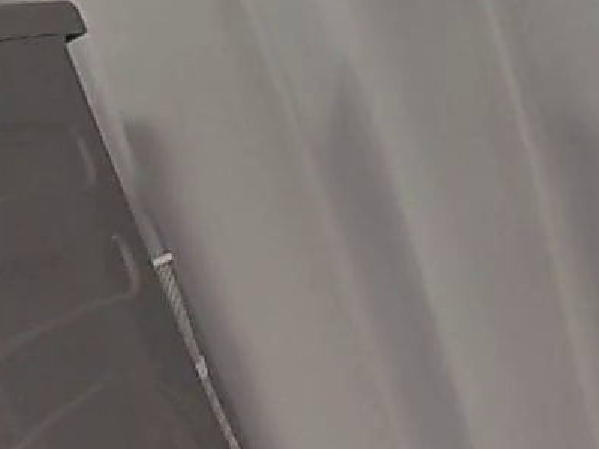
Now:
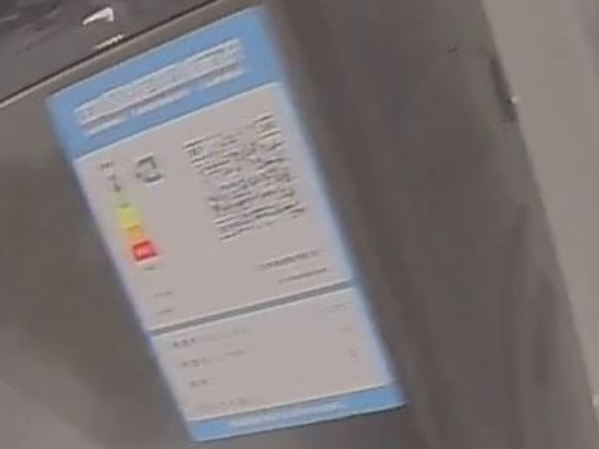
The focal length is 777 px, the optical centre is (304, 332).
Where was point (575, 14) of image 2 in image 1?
[302, 141]
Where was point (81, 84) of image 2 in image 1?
out of view
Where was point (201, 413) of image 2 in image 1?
out of view
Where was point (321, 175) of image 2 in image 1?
out of view
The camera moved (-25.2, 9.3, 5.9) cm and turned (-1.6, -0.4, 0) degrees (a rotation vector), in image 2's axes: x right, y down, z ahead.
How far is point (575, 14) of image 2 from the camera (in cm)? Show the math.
In image 1: (302, 141)
Lens distortion: too large to triangulate
Estimated depth ≈ 67.7 cm
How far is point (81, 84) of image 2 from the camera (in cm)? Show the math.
In image 1: out of view, so can't triangulate
Estimated depth ≈ 19.5 cm
